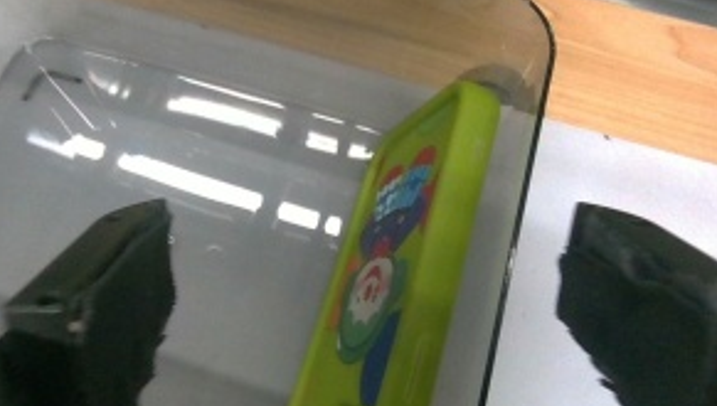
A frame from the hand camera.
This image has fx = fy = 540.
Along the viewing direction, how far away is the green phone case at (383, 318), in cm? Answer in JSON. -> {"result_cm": 16.2}
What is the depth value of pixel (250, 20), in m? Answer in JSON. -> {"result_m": 0.268}
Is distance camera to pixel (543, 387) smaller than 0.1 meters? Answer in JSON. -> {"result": false}
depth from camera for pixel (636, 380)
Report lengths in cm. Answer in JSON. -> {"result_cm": 7.8}
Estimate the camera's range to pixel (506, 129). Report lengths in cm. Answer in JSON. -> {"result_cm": 16.2}
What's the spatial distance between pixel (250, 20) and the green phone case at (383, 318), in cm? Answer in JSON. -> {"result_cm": 17.7}
